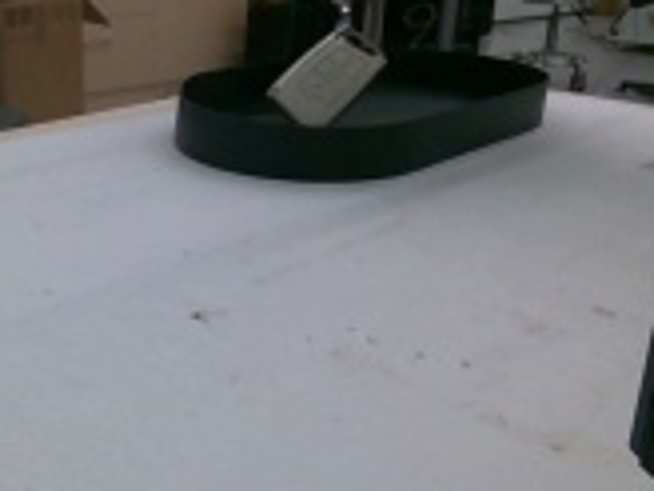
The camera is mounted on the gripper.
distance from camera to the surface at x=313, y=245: 0.377 m
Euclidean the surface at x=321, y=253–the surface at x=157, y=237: 0.069 m
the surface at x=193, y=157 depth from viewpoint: 0.482 m
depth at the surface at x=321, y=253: 0.368 m
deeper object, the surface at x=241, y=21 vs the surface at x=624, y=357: the surface at x=241, y=21
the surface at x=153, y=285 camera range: 0.324 m
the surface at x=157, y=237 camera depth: 0.368 m
